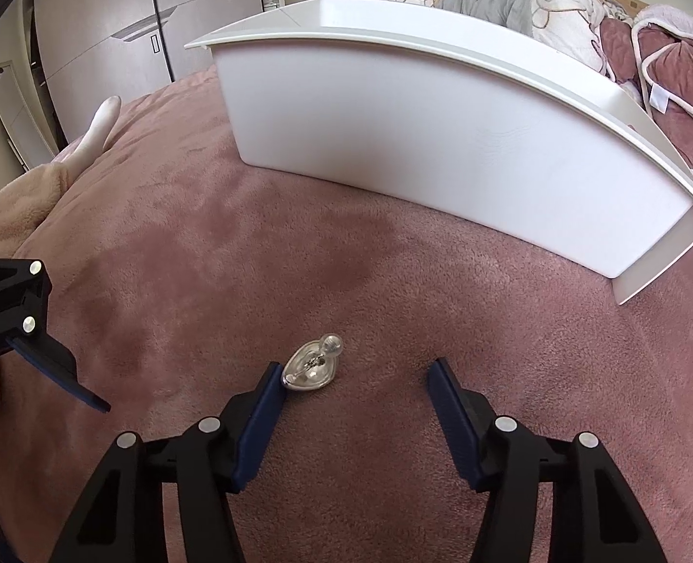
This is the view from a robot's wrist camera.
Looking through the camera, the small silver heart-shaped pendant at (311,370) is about 4.5 inches away.
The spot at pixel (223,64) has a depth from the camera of 4.7 inches.
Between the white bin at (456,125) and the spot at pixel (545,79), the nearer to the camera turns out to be the spot at pixel (545,79).
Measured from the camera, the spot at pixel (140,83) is 51.1 inches away.
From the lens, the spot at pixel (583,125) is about 3.3 inches away.
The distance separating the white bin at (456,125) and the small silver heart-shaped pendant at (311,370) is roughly 4.8 inches.
